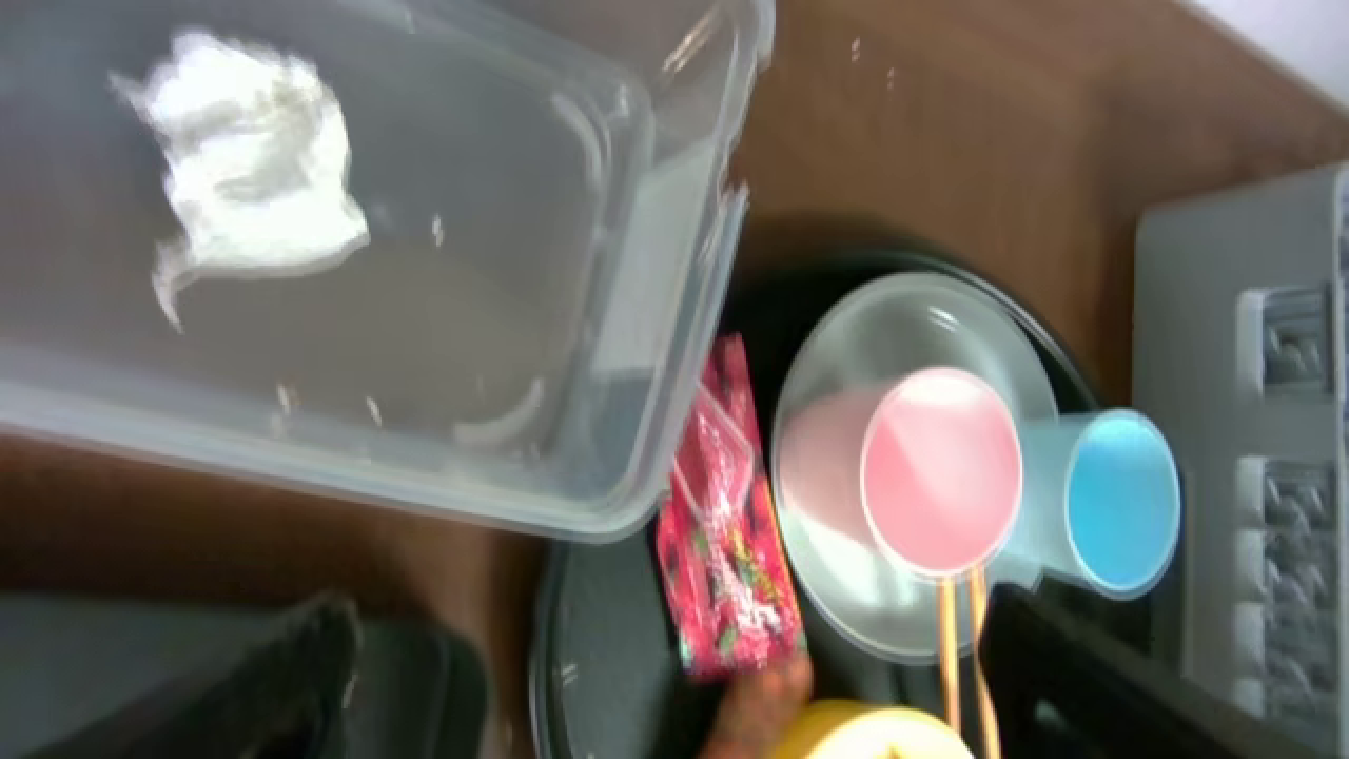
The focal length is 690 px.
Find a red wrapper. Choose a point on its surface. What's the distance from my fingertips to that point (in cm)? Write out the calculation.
Where the fingertips would meet: pixel (668, 622), depth: about 9.5 cm
Red wrapper: pixel (719, 547), depth: about 29.1 cm
Ahead = object depth - fingertip depth = 29.1 - 9.5 = 19.6 cm
Right of the fingertips: about 2.0 cm
Down from the fingertips: about 3.7 cm
Straight-line distance = sqrt(ahead^2 + right^2 + down^2) = sqrt(19.6^2 + 2.0^2 + 3.7^2) = 20.0 cm
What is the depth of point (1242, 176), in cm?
52.5
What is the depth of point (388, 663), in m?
0.253
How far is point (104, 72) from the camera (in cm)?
23.2
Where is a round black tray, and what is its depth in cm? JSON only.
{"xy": [616, 703], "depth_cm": 28.8}
